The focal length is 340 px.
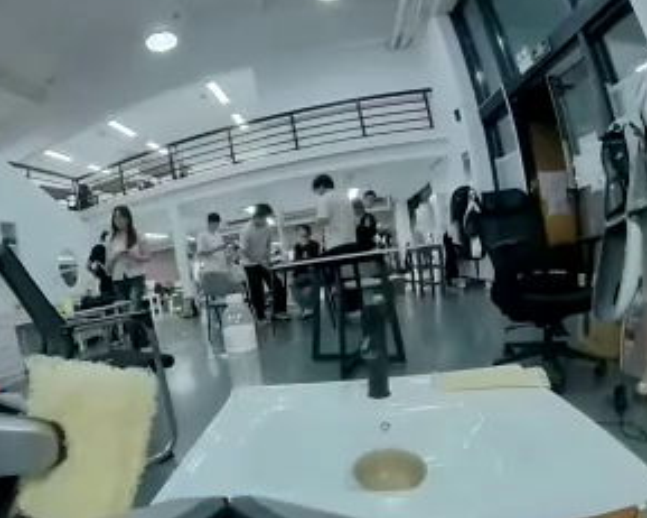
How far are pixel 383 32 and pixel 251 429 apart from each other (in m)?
7.520

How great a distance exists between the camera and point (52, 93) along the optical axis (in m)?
5.624

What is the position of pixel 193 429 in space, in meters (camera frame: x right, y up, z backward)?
(-0.634, -0.858, -1.467)

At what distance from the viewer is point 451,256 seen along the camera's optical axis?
5865 millimetres

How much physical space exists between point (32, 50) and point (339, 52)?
19.316ft

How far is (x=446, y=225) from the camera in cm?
598.5

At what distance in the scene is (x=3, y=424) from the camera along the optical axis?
0.095 m

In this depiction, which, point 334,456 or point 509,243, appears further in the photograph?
point 509,243

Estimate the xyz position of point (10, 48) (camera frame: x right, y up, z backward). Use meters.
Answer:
(-5.379, 4.398, -4.273)

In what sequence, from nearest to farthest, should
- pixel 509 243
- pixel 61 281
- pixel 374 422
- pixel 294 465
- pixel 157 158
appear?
pixel 294 465
pixel 374 422
pixel 509 243
pixel 61 281
pixel 157 158

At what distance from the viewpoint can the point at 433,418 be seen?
54.1 centimetres

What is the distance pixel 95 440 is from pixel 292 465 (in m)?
0.385

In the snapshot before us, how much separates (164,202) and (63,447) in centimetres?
688.6

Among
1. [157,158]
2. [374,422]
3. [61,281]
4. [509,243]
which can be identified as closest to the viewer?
[374,422]

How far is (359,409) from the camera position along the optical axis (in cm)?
58.8

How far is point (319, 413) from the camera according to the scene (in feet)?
1.896

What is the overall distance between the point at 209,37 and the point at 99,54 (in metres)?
2.178

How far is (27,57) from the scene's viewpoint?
4.672 meters

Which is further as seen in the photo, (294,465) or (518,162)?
(518,162)

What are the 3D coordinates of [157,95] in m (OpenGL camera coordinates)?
(-3.239, 3.586, -6.379)

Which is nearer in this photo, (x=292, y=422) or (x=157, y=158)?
(x=292, y=422)

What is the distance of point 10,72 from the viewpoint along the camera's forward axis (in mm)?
4727

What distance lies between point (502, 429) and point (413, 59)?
745.1cm
